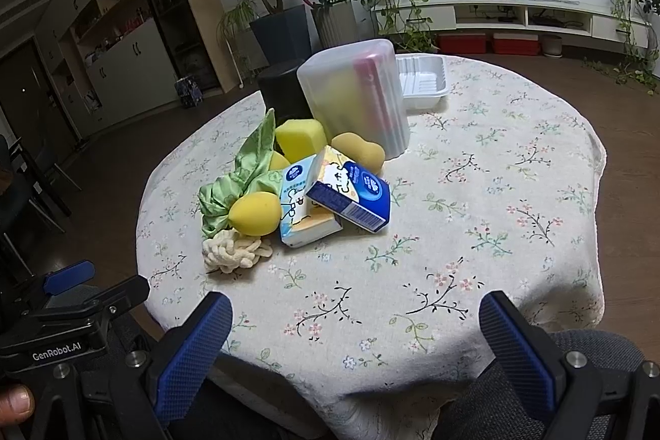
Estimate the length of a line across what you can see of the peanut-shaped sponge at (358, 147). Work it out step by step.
Real size ≈ 5.4 cm
Edges: (338, 135), (383, 163)
Size in pixels = √((383 − 338)² + (163 − 135)²) = 53 px
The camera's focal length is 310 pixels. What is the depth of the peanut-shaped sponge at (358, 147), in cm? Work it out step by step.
Distance = focal length × real size / size in pixels = 310 × 5.4 / 53 = 31.6 cm
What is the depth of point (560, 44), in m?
1.58
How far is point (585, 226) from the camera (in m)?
0.22
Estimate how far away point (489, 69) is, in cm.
49.9
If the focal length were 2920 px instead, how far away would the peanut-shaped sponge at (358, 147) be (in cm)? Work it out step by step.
Distance = focal length × real size / size in pixels = 2920 × 5.4 / 53 = 297.5 cm
